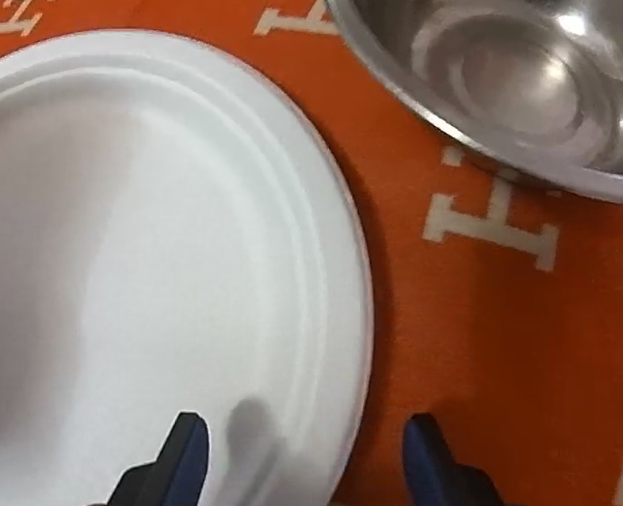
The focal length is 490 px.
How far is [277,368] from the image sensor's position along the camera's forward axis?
129mm

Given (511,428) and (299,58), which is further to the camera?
(299,58)

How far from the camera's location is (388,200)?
0.513ft

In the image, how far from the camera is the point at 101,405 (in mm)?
136

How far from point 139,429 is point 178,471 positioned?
55 millimetres

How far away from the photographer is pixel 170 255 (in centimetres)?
14.8

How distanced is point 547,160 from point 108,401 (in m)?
0.14

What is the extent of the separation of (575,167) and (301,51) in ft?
0.39

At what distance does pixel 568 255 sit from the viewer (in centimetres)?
14.6

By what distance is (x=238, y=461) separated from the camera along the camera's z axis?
4.77 inches

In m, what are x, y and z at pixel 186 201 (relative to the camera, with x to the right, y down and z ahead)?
(-0.040, -0.017, 0.152)

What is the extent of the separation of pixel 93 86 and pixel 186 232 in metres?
0.07

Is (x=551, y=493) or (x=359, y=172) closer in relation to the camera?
(x=551, y=493)

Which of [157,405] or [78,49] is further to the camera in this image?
[78,49]

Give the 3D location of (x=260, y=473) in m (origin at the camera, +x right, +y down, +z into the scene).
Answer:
(-0.013, 0.058, 0.117)

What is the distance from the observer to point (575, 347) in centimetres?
13.6

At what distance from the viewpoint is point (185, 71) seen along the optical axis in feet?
0.51

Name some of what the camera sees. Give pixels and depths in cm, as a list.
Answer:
- large steel bowl [532,30]: 17.5 cm
